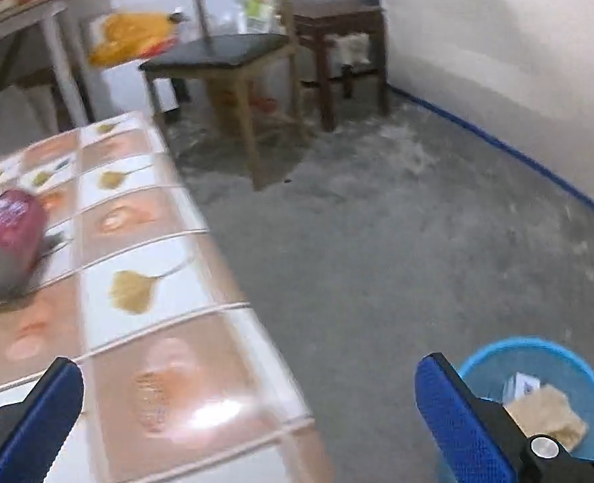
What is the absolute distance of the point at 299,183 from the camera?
52.41 inches

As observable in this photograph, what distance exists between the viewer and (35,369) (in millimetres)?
245

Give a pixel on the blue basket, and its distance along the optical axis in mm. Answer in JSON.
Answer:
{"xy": [589, 412], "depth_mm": 466}

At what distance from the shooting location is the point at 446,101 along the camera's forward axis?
1489 millimetres

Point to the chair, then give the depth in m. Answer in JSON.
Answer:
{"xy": [233, 56], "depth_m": 1.138}

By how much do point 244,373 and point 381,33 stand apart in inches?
62.86

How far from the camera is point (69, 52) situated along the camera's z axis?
1.750m

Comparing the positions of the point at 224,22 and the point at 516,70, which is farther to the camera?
the point at 224,22

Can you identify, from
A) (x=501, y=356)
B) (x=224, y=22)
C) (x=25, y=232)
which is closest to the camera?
(x=25, y=232)

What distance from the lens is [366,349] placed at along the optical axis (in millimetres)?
822

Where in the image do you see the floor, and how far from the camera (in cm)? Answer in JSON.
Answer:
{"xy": [408, 238], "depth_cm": 108.2}

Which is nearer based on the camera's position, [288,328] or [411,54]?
[288,328]

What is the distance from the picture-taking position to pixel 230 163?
1484 millimetres

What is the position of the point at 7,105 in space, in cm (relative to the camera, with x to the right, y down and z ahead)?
(-108.6, -53.1, 123.4)

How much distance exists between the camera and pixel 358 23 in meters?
1.319

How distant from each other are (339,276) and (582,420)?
2.124ft

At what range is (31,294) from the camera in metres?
0.308

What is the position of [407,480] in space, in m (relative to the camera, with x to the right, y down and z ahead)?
(0.197, 0.398, 0.599)

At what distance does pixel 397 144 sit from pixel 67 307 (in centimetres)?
139.5

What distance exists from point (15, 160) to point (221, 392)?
0.585 metres

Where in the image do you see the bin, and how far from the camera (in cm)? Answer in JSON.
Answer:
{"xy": [539, 412], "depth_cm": 48.0}
